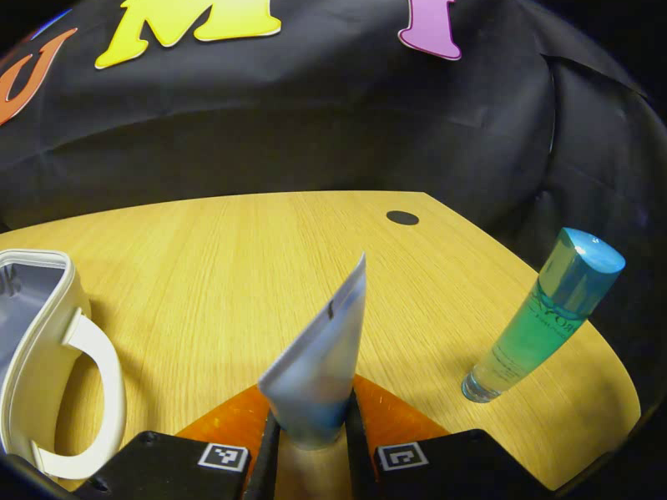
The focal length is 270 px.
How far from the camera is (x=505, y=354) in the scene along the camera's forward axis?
0.12 m

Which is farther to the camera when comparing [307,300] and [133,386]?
[307,300]

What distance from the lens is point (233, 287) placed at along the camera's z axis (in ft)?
0.72

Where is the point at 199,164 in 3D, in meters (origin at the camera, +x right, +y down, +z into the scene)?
(-0.214, -0.162, 0.370)

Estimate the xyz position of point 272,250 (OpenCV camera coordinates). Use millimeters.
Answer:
(-65, 1, 277)

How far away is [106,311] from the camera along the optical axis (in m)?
0.17

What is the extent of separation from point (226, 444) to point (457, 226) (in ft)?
1.36

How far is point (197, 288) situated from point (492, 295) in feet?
0.95

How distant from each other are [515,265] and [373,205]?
240 mm

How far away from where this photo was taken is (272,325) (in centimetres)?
18.5

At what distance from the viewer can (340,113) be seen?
0.38 m

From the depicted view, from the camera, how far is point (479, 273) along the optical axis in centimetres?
27.3

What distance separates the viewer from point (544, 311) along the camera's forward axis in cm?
9.3

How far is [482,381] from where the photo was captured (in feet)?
0.42

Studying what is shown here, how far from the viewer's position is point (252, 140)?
374 millimetres

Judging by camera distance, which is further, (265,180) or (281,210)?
(265,180)

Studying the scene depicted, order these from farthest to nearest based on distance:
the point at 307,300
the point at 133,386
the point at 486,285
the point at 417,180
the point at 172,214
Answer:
the point at 417,180 → the point at 172,214 → the point at 486,285 → the point at 307,300 → the point at 133,386

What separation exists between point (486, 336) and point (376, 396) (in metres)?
0.14

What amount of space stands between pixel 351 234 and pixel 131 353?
0.27m

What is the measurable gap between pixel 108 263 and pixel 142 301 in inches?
4.32

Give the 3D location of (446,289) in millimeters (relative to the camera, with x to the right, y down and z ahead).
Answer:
(112, 42, 243)

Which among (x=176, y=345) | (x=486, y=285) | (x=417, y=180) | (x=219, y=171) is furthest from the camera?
(x=417, y=180)

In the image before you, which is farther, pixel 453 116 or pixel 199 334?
pixel 453 116
